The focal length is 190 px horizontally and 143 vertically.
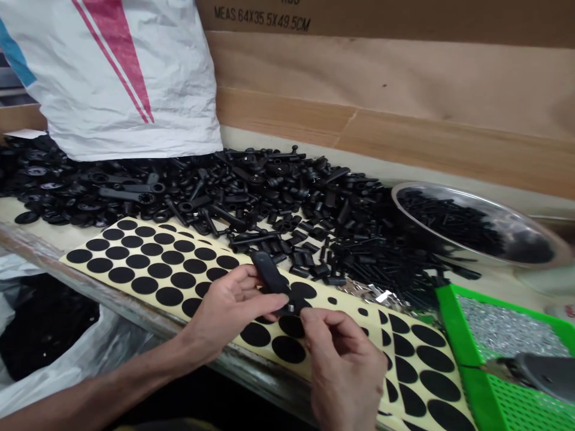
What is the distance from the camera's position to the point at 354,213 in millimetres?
474

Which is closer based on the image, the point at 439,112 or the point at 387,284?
the point at 387,284

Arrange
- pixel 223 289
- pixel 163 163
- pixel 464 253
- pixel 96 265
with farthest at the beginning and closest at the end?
1. pixel 464 253
2. pixel 163 163
3. pixel 96 265
4. pixel 223 289

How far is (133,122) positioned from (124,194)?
0.599 ft

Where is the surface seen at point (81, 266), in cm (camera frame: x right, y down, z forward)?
(-30.4, 10.4, 20.5)

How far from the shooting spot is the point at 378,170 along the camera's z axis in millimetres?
584

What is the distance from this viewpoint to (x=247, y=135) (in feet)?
1.832

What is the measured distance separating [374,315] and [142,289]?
0.331 meters

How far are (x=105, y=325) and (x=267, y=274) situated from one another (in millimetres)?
322

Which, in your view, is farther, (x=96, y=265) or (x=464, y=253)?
(x=464, y=253)

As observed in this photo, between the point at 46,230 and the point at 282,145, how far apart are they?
0.616 m

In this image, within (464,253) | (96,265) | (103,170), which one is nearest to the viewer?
(96,265)

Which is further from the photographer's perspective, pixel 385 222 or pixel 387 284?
pixel 385 222

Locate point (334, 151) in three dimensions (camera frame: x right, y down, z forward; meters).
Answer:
(0.115, -0.228, 0.562)

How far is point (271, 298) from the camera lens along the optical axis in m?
0.198

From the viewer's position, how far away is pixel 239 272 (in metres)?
0.214

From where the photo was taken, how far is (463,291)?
378mm

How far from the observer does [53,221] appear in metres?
0.237

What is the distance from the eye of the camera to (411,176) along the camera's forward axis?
1.923 feet

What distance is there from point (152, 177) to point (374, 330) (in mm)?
505

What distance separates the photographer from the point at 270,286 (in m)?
0.220

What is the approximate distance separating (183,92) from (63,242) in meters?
0.441

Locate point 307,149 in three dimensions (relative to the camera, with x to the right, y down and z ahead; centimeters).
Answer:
(4.7, -24.6, 56.5)
